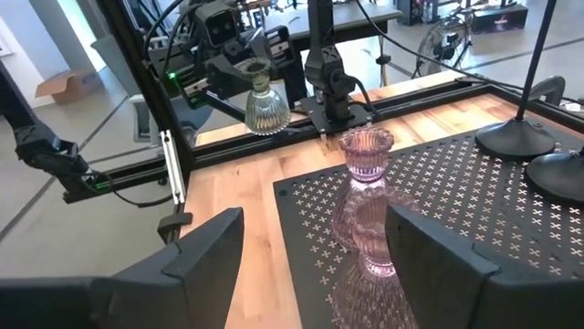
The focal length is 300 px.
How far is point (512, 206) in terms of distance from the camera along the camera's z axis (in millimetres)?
251

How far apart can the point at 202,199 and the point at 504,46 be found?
3791 mm

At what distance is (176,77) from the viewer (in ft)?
1.29

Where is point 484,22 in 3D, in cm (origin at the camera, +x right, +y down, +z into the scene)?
(237.5, -174.0, 353.5)

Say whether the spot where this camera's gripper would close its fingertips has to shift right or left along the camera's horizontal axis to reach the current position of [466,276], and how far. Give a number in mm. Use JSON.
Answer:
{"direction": "right", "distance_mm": 29}

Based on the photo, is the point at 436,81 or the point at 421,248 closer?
the point at 421,248

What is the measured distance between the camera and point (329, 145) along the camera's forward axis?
0.64 meters

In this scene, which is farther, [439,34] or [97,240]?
[439,34]

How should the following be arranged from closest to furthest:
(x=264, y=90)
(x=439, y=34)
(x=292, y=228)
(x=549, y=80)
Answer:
(x=292, y=228)
(x=264, y=90)
(x=549, y=80)
(x=439, y=34)

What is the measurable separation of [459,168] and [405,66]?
123.70 inches

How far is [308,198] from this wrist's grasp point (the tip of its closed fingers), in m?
0.20

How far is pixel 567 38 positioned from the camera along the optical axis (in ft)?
9.60

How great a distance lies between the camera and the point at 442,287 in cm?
7.3

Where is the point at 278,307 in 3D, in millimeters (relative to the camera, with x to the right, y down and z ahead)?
(-13, 174, 361)

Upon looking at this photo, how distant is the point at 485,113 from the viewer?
624 millimetres

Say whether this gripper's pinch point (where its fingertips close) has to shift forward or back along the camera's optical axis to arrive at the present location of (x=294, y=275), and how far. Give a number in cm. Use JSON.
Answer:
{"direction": "forward", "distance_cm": 12.9}

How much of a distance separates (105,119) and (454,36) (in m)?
3.90

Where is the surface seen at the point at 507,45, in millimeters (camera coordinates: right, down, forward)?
(2341, -1291, 3120)

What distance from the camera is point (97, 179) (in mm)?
667

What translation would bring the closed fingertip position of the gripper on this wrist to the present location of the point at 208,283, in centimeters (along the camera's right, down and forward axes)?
(-3.0, 0.9, -4.0)

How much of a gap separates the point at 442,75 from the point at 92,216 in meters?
2.24

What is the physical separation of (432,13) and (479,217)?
4794 mm

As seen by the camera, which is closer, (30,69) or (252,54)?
(252,54)

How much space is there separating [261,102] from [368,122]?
0.35 m

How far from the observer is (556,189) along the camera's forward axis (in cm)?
24.5

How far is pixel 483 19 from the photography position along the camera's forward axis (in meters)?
3.53

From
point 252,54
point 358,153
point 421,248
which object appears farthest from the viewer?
point 252,54
